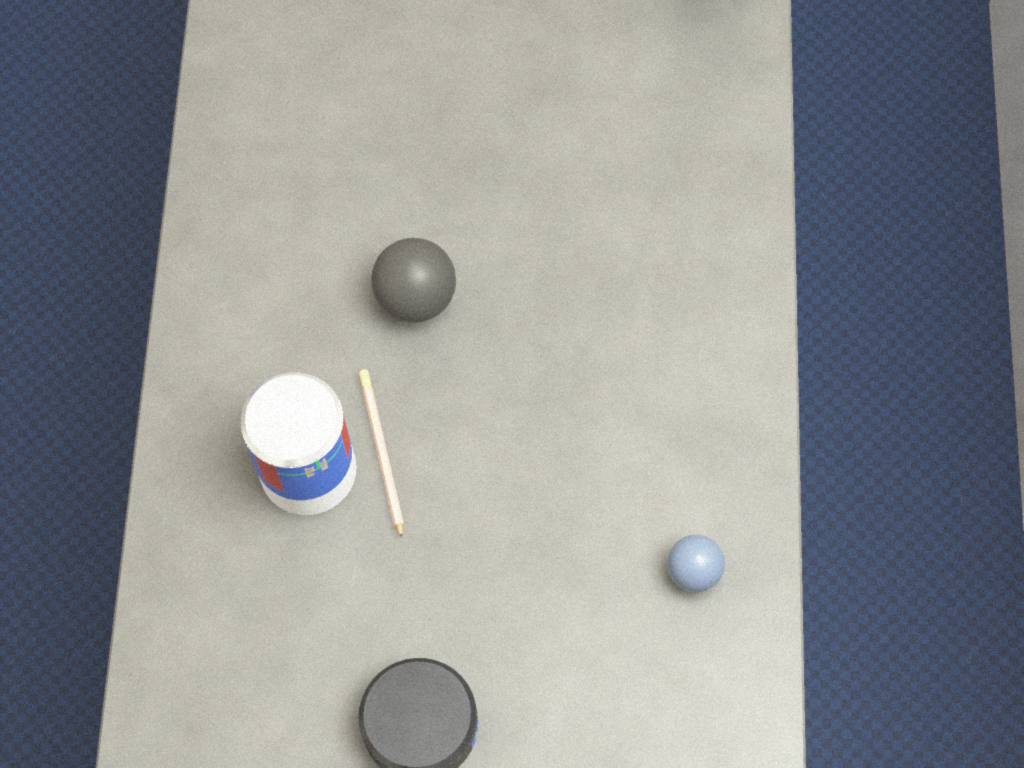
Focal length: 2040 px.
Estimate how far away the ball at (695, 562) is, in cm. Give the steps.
Actual size ≈ 4.2 cm
Opposite edges: (676, 543), (716, 583)
Size in the image = √((716 − 676)² + (583 − 543)²) = 57 px
Distance = focal length × actual size / size in the image = 2040 × 4.2 / 57 = 150.3 cm
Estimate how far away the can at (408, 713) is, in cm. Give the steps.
Actual size ≈ 8.4 cm
Opposite edges: (359, 713), (476, 713)
Size in the image = 476 − 359 = 117 px
Distance = focal length × actual size / size in the image = 2040 × 8.4 / 117 = 146.5 cm
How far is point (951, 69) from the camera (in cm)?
240.2
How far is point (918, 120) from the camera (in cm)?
237.6
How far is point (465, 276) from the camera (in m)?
1.636
